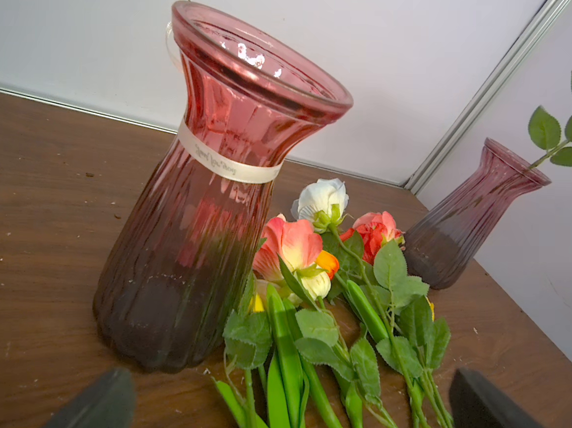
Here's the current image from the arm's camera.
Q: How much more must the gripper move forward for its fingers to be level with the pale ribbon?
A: About 93mm along the axis.
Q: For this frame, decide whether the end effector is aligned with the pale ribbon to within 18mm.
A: No.
